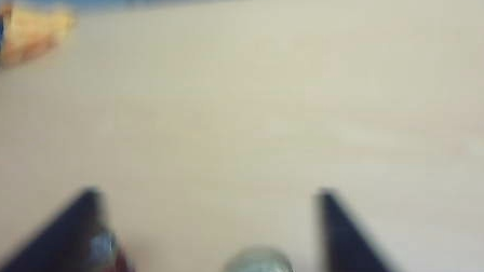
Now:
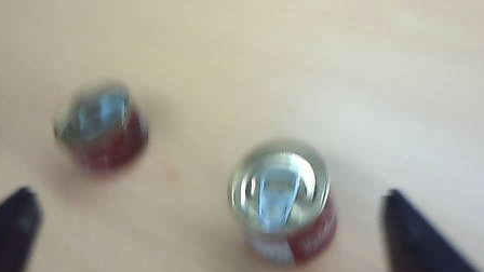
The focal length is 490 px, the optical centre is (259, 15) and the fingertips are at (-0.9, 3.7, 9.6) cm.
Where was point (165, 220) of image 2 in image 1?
out of view
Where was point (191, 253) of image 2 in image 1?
out of view
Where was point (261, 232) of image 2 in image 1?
out of view
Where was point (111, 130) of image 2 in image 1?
[102, 267]
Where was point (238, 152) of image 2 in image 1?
[214, 271]
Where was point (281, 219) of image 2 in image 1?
out of view
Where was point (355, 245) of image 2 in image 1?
out of view
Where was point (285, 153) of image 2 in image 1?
[256, 264]
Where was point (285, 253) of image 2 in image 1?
out of view
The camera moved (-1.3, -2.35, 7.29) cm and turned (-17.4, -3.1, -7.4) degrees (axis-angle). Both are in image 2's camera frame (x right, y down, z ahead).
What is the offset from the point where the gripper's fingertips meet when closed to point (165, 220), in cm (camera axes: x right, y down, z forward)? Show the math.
Same point in image 1: out of view, so can't triangulate
Depth by eye ≈ 30.5 cm
Right of the camera = (x − centre x) × depth ÷ focal length = (165 − 259) × 30.5 ÷ 490 = -5.9 cm
Down from the camera = (y − centre y) × depth ÷ focal length = (220 − 15) × 30.5 ÷ 490 = 12.8 cm
From the fingertips = (right, down, depth) − fingertips = (-5.9, 12.8, 30.5) − (-0.9, 3.7, 9.6) = (-5.0, 9.1, 20.9) cm
Between the fingers? no
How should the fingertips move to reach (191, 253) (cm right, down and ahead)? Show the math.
Same point in image 1: out of view, so can't triangulate
Depth by eye ≈ 28.5 cm
Right of the camera ≈ -3.9 cm
Down from the camera ≈ 13.7 cm
From the fingertips = (right, down, depth) − fingertips = (-3.9, 13.7, 28.5) − (-0.9, 3.7, 9.6) = (-3.0, 10.0, 18.9) cm
Between the fingers? no
